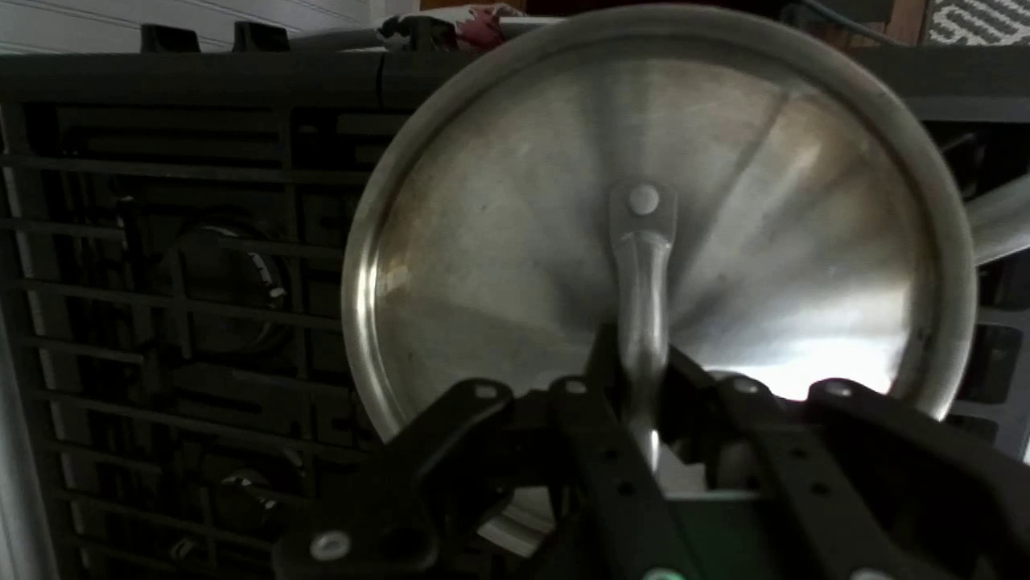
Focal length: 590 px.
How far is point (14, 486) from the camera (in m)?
0.591
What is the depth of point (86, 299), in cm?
51.3
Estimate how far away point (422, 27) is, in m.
0.438
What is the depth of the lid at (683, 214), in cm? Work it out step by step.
Real size ~ 17.8 cm
Endpoints: (353, 228), (959, 204)
Apparent size = sqrt((959 - 353)**2 + (228 - 204)**2) = 606 px
Distance = focal length * real size / apparent size = 590 * 17.8 / 606 = 17.3 cm
